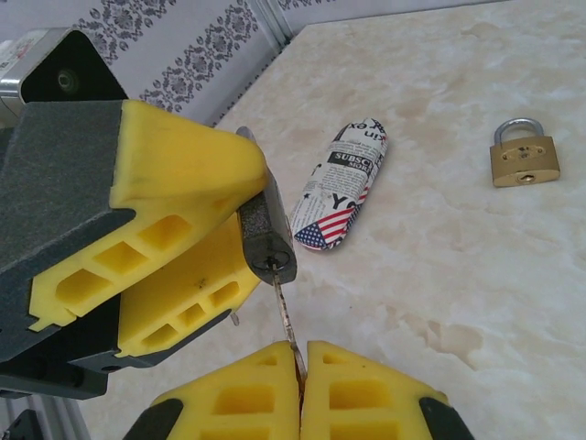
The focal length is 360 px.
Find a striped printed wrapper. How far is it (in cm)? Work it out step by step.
Position in the image: (336, 188)
Edges: (313, 169), (366, 196)
Size in the image = sqrt((366 - 313)**2 + (196 - 169)**2) = 59 px
Actual size ~ 6.4 cm
Depth = focal length * actual size / size in the image = 360 * 6.4 / 59 = 39.1 cm
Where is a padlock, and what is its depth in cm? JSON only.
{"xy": [524, 160], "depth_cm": 29.9}
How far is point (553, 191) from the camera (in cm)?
29.0
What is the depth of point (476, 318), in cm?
26.4
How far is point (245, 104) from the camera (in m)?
0.64
